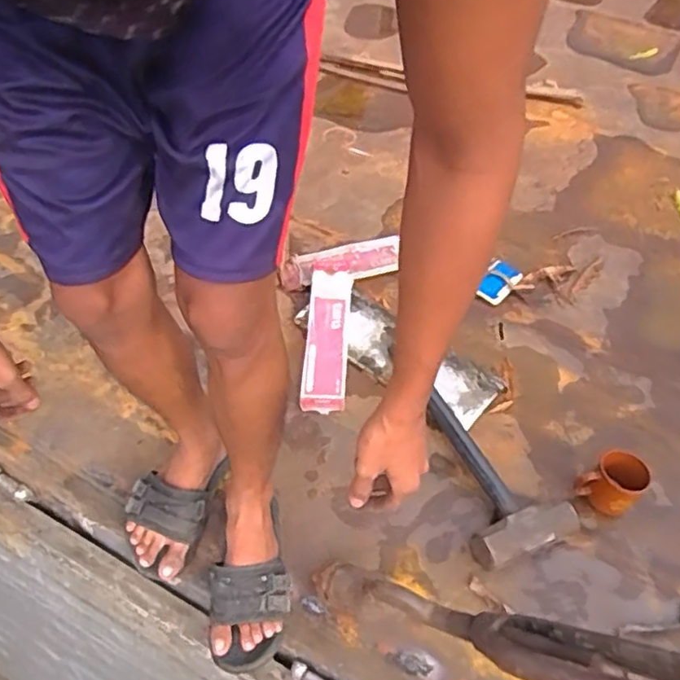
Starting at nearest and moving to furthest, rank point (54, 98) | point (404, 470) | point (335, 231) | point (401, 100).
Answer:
point (54, 98)
point (404, 470)
point (335, 231)
point (401, 100)

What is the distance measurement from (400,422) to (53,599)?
838mm

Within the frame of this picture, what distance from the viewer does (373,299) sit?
4.202 feet

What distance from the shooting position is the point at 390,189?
152.0 cm

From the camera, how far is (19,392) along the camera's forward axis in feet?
2.101

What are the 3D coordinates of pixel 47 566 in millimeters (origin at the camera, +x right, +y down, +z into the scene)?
(-475, 368, 1019)

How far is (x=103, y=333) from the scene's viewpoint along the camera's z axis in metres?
0.625

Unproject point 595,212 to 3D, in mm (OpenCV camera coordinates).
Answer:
(610, -303, 1531)

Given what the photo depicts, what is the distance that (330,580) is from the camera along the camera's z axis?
0.868m

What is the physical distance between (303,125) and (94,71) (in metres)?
0.169

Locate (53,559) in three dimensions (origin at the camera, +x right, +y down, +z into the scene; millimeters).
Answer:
(-453, 348, 992)

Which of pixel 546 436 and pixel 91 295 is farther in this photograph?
pixel 546 436

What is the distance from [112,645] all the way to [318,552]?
0.405m

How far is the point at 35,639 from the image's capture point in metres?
1.208

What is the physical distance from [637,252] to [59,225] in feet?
4.045

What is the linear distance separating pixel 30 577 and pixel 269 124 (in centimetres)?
94.4

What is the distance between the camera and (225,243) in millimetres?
529

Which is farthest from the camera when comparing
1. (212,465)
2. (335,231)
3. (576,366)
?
(335,231)

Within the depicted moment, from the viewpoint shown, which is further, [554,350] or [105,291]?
[554,350]

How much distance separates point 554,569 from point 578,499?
0.120 meters

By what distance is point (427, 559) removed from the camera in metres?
0.966

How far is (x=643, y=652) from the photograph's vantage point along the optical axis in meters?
0.640

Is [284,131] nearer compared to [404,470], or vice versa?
[284,131]
